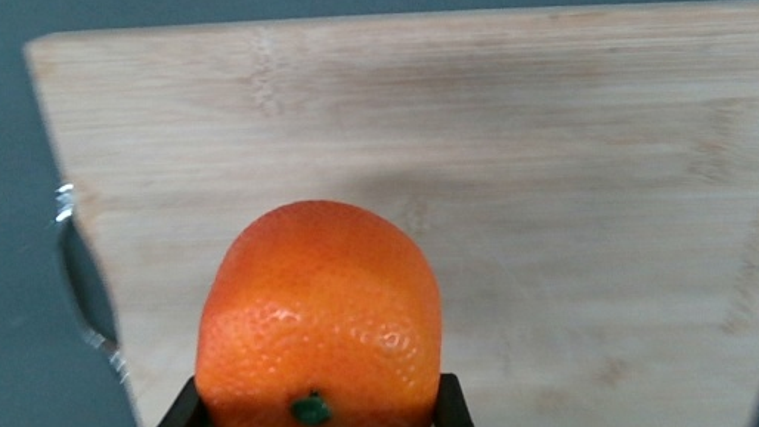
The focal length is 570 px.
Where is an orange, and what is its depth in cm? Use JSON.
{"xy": [318, 362], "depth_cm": 13.0}
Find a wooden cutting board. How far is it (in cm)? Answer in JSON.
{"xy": [607, 175], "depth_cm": 24.1}
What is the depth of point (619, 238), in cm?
25.5
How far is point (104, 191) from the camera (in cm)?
24.7
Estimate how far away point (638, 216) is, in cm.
24.9
